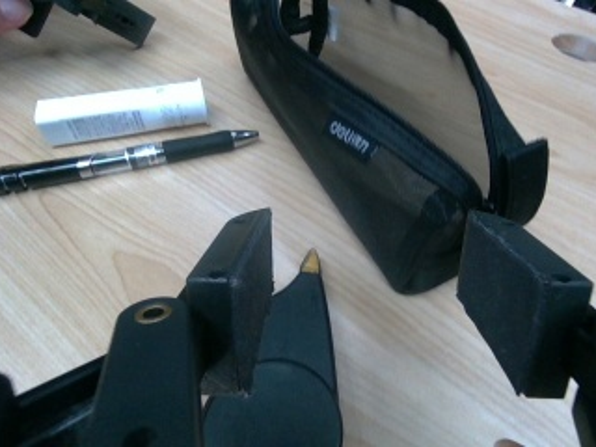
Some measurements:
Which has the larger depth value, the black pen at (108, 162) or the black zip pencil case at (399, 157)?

black pen

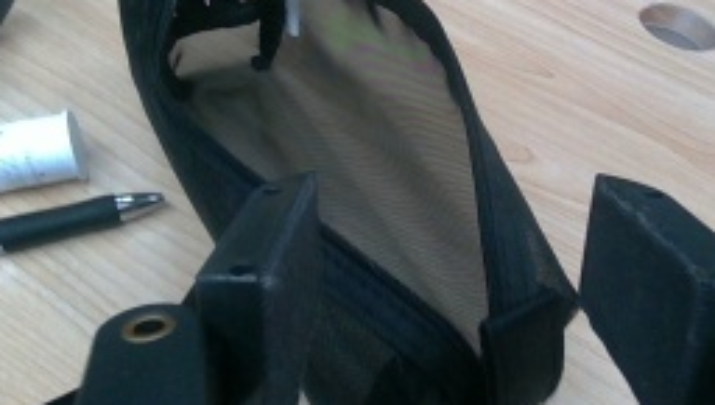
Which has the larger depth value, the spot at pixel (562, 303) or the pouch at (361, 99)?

pouch at (361, 99)

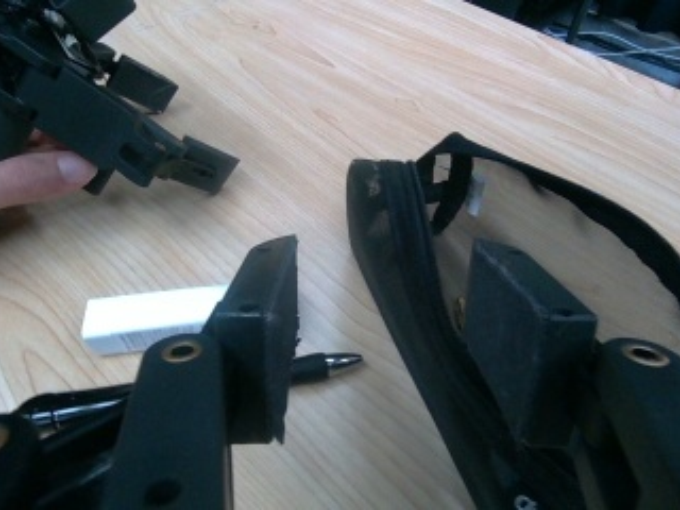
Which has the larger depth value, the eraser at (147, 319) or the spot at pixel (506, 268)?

eraser at (147, 319)

